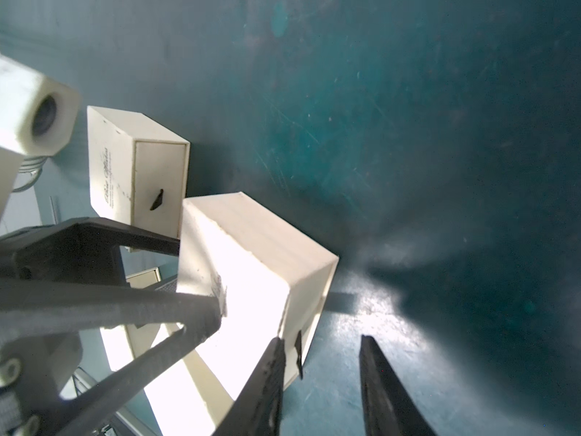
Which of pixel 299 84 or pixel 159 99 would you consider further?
pixel 159 99

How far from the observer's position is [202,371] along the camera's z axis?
160 millimetres

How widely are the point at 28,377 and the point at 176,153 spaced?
0.129 metres

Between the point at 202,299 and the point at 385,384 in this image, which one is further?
the point at 202,299

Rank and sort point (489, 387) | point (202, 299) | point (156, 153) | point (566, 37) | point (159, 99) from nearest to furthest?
point (566, 37), point (489, 387), point (202, 299), point (156, 153), point (159, 99)

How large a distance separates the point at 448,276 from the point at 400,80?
0.241 feet

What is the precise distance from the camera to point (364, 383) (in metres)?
0.077

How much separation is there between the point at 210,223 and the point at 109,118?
12.9 centimetres

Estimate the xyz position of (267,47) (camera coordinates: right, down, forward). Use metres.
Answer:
(-0.012, -0.084, 0.129)

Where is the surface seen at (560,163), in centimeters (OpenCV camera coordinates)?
(8.1, -1.5, 6.6)

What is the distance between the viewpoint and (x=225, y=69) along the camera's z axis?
0.151 meters

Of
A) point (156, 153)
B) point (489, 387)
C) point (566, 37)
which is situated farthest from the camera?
point (156, 153)

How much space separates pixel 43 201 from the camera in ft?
1.668

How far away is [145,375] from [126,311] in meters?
0.032

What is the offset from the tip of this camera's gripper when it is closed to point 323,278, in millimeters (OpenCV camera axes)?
(7, -23, 20)

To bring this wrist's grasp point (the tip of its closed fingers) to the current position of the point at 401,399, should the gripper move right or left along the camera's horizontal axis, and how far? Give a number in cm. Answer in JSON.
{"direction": "right", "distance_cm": 2.0}

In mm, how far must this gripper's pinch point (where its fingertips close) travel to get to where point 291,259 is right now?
36

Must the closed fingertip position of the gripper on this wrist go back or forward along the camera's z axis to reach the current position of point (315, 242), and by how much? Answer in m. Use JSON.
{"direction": "forward", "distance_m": 0.030}

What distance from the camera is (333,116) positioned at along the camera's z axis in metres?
0.111

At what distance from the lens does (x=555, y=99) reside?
0.215 ft

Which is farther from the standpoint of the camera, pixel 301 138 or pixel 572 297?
pixel 301 138

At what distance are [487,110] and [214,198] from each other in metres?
0.126

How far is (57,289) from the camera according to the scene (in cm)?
9.6

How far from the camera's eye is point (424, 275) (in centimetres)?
9.5

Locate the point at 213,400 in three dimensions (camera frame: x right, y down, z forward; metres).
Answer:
(-0.045, 0.102, 0.152)

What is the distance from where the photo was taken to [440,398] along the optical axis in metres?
0.098

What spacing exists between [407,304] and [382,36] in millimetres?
103
